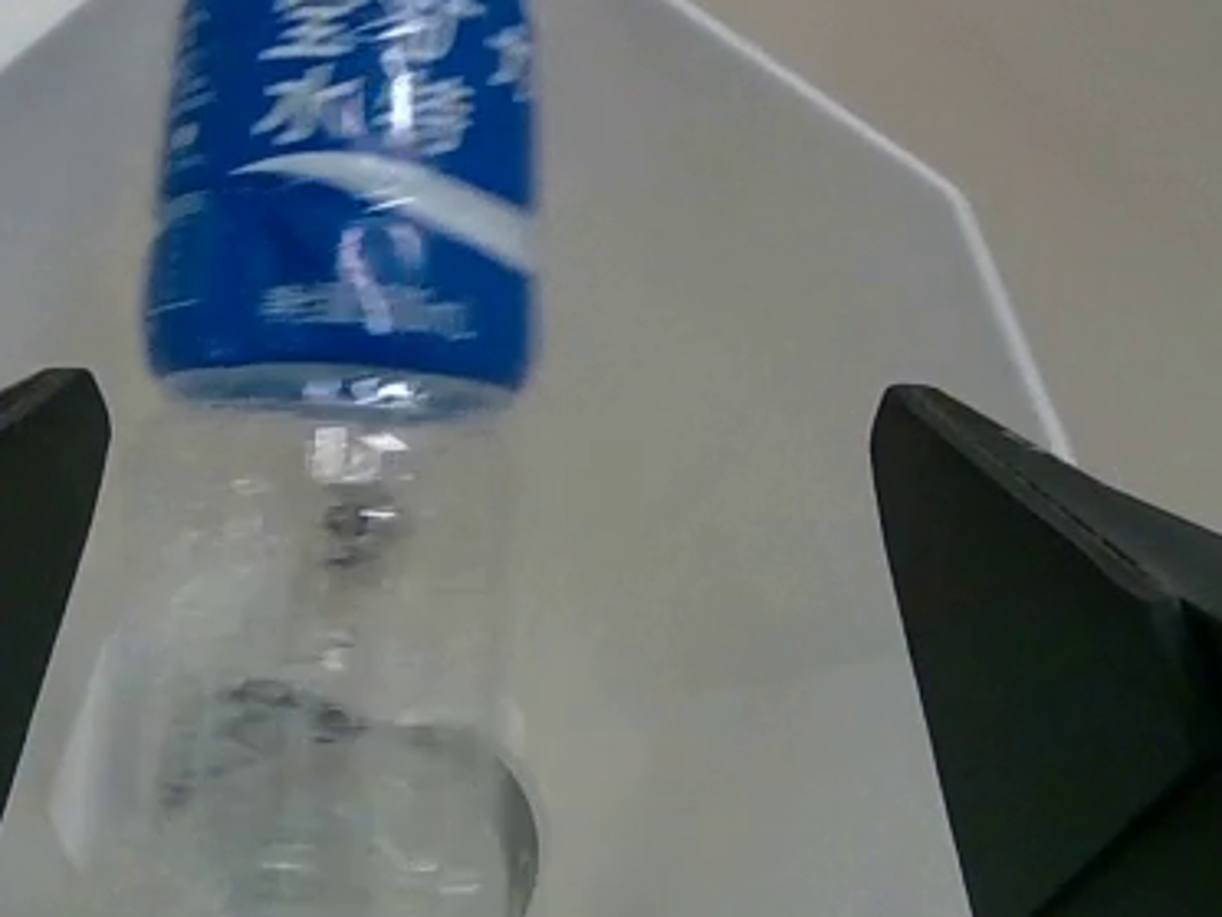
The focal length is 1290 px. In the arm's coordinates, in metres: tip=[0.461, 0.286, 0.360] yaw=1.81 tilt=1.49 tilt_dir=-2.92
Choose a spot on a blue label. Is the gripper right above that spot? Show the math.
Blue label: pixel (346, 182)
Where the gripper would land: (256, 888)
Offset right in the picture: about -0.018 m (measured parallel to the ground, though from here the point appears right of the landing spot)
Offset up in the picture: about 0.040 m
Picture right, in the arm's axes = (cos(yaw), sin(yaw)) = (cos(1.81), sin(1.81)) = (-0.237, 0.972)
Picture up, in the arm's axes = (-sin(yaw), cos(yaw)) = (-0.972, -0.237)
Move = offset right * picture right + offset up * picture up = -0.018 * (-0.237, 0.972) + 0.040 * (-0.972, -0.237) = (-0.035, -0.027) m
New position = tip + move = (0.461, 0.286) + (-0.035, -0.027) = (0.426, 0.259) m
Length of the move = sqrt((-0.035)^2 + (-0.027)^2) = 0.044 m
Lined up (within 0.02 m)? 0.044 >= 0.02, so no
